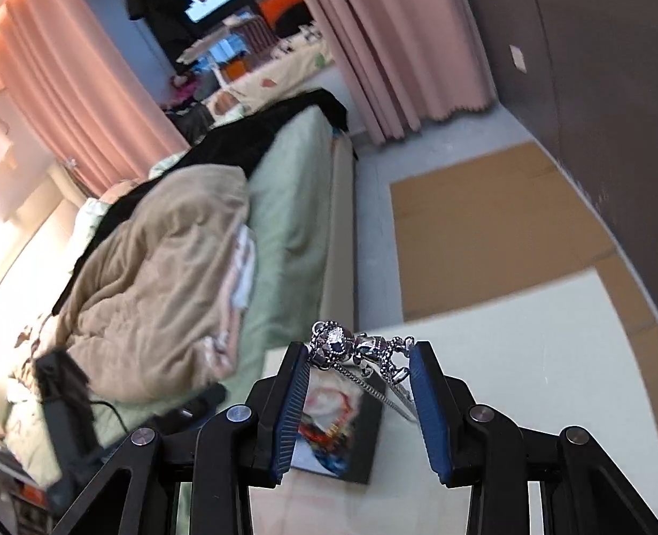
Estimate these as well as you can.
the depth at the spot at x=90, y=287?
approximately 77.2 cm
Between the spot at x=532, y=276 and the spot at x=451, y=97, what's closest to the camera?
the spot at x=532, y=276
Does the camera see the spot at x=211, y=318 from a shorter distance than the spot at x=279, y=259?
yes
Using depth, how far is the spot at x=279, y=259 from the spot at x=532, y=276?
approximately 66.3 cm
